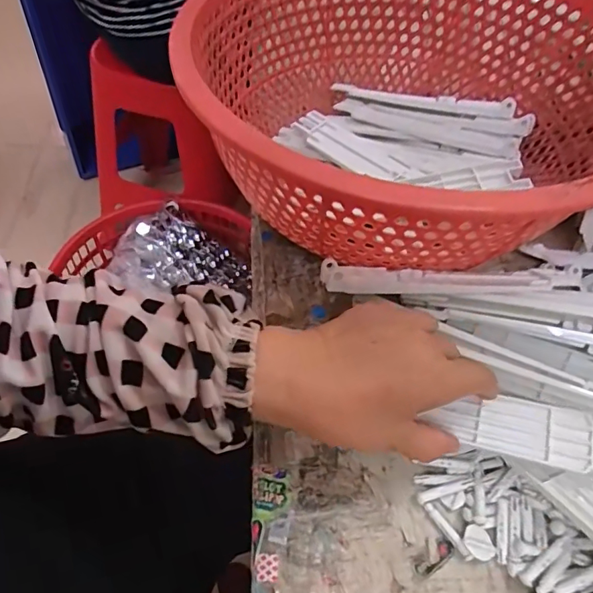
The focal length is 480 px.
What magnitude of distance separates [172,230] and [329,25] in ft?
1.804

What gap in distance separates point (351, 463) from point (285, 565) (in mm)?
82

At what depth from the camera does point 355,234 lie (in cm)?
35.4

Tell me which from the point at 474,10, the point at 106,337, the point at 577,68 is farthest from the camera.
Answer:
the point at 474,10

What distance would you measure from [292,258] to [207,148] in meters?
0.737

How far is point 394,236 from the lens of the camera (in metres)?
0.344

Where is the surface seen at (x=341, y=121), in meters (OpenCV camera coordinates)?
(0.043, -0.186, 0.553)

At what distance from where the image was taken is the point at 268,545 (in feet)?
0.969

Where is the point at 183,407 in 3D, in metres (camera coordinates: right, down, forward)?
(-0.061, 0.059, 0.247)

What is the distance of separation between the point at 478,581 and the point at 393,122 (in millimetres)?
440

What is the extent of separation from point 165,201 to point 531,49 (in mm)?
780

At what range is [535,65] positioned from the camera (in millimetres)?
548

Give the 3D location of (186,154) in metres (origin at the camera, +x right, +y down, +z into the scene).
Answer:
(-0.262, -0.321, 1.124)

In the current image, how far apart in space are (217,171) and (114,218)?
264 mm

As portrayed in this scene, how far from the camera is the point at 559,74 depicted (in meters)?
0.527

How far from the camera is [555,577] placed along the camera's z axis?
29.0 cm

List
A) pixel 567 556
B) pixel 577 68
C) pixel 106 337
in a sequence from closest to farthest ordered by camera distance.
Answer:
pixel 106 337
pixel 567 556
pixel 577 68

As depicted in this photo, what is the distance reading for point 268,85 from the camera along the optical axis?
0.559 m

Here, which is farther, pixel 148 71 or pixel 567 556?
pixel 148 71

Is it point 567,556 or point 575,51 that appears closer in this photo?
point 567,556

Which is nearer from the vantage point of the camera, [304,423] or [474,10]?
[304,423]

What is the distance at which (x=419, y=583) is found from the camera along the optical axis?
0.293 metres

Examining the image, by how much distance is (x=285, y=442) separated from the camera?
1.119 feet
